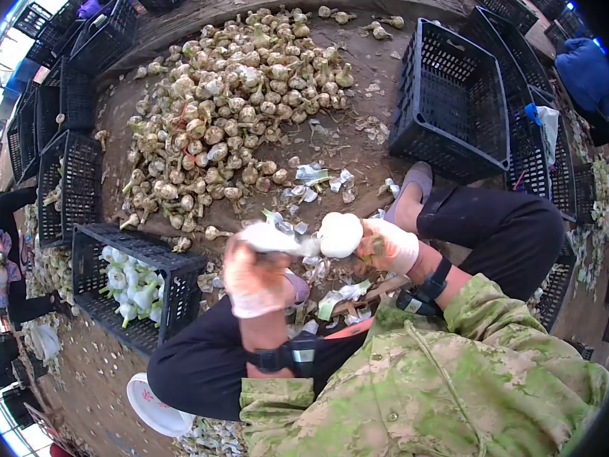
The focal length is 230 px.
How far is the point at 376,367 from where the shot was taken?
22.8cm

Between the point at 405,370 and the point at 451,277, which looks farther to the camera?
the point at 451,277

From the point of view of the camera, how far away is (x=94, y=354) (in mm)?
722

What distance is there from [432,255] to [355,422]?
9.84 inches

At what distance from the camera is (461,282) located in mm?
290

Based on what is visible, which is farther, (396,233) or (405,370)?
(396,233)

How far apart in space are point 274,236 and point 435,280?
0.797 ft

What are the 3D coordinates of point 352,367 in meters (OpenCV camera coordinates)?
(0.068, 0.190, 0.274)

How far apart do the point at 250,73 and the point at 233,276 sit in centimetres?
55.3

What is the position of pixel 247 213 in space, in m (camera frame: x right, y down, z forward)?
(-0.168, -0.044, 0.674)

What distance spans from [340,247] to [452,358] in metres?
0.194

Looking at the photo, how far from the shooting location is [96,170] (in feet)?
2.218

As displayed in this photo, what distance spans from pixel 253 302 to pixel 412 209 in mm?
436

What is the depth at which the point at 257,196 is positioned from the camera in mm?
674

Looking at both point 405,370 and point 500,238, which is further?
point 500,238

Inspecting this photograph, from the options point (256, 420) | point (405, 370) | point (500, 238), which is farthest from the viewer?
point (500, 238)

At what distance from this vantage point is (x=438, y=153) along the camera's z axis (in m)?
0.533

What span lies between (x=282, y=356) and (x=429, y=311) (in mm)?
246

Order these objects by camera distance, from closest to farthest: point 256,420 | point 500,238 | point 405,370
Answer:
1. point 405,370
2. point 256,420
3. point 500,238

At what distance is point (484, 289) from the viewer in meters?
0.257

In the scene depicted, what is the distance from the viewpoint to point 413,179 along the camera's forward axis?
594mm

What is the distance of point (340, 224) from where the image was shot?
30.5 centimetres

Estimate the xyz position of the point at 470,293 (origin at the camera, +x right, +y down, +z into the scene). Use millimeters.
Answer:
(245, 94, 269)
